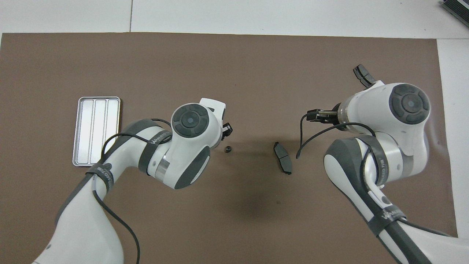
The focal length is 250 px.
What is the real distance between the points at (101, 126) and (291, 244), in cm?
76.1
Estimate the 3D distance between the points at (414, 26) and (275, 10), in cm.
52.0
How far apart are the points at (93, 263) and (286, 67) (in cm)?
80.8
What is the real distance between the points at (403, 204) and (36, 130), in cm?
129.3
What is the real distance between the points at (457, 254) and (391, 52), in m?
0.800
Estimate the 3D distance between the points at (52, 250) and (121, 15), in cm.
86.3
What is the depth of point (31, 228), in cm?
82.3
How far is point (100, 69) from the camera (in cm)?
90.3
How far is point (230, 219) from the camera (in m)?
0.843
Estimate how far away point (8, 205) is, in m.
0.828
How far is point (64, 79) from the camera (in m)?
0.896
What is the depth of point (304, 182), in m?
0.859
